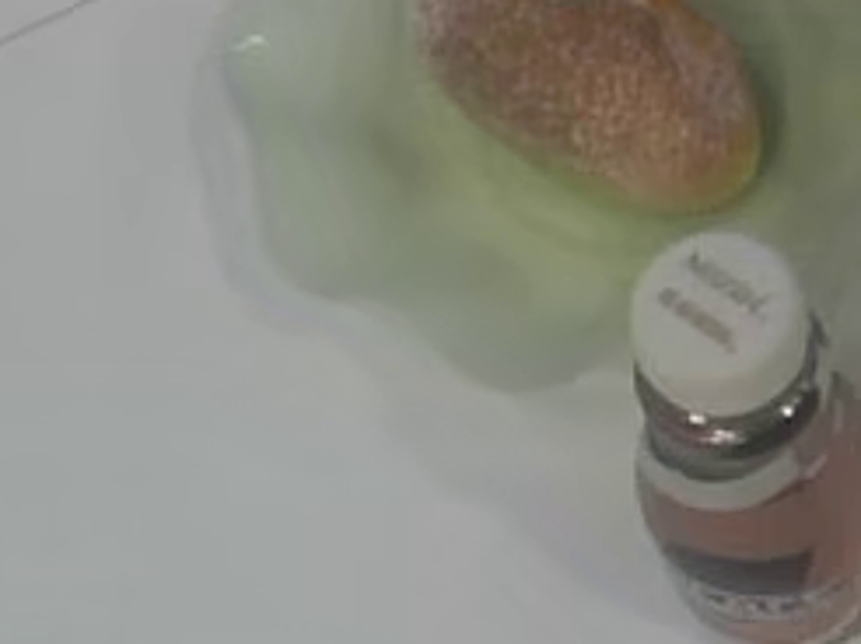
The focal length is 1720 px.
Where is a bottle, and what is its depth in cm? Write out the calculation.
Pixel: (764, 467)
Edges: (640, 502), (859, 392)
Apparent span = √((859 − 640)² + (502 − 392)²) = 245 px
Physical span ≈ 5.2 cm
Depth = focal length × physical span ÷ apparent span = 1720 × 5.2 ÷ 245 = 36.5 cm
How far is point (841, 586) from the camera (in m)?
0.392
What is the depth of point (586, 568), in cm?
47.1
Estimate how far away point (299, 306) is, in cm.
52.8
